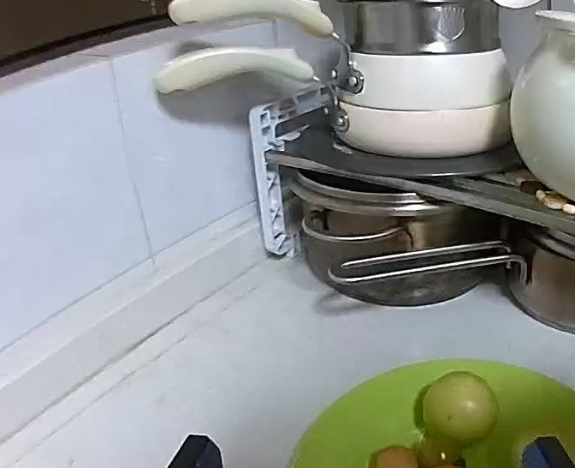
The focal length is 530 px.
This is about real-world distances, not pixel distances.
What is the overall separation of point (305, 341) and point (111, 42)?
327 mm

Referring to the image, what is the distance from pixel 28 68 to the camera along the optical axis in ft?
1.290

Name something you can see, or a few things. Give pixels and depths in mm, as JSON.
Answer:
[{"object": "corner rack", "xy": [464, 189], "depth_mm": 381}]

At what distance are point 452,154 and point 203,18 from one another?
0.226 meters

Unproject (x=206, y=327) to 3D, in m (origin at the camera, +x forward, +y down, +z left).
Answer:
(0.479, 0.084, 0.076)

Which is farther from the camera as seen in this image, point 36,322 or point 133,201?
point 133,201

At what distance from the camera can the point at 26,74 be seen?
14.92 inches

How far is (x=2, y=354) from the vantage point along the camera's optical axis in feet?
1.242

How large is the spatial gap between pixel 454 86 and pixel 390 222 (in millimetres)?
122

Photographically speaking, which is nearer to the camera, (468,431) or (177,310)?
(468,431)

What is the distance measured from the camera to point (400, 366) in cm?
40.2

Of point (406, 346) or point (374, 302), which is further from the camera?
point (374, 302)

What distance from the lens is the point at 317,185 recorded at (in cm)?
44.3

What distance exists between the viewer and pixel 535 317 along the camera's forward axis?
42.7 cm

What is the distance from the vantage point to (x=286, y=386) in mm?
397

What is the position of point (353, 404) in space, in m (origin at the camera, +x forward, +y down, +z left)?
(0.345, 0.116, -0.044)

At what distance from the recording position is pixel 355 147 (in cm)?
45.3

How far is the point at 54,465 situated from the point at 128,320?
149 mm
